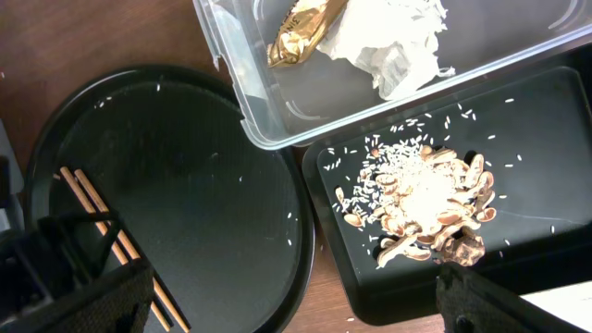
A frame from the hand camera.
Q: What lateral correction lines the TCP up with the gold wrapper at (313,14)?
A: Estimate: 0.7 in to the right.
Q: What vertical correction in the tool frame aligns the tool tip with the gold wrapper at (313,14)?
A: Move 3.3 in up.
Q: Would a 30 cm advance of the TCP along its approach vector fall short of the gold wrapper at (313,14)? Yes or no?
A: no
